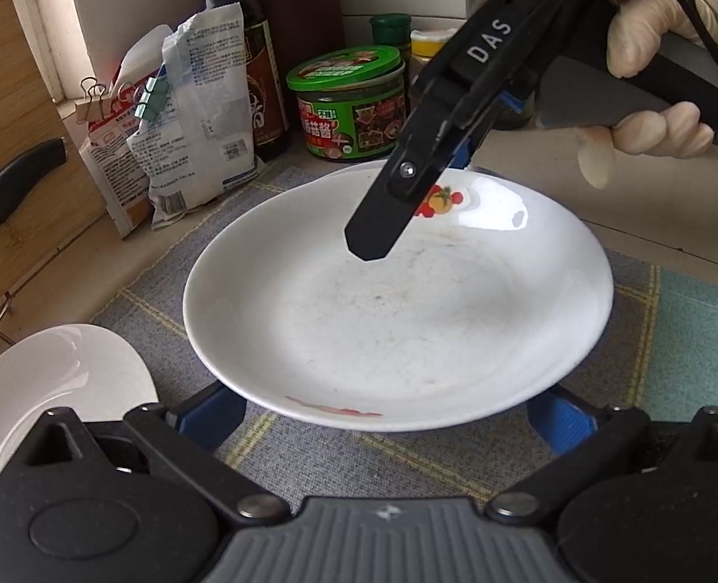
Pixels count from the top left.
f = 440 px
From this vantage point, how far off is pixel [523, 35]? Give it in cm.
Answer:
10.9 centimeters.
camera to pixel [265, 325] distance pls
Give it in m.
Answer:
0.162 meters.
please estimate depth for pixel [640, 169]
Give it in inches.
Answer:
12.3 inches.
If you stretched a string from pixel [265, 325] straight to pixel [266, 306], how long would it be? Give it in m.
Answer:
0.011 meters.
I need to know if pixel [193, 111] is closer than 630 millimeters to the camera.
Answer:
Yes.
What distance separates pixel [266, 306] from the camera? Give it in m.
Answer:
0.170 meters.
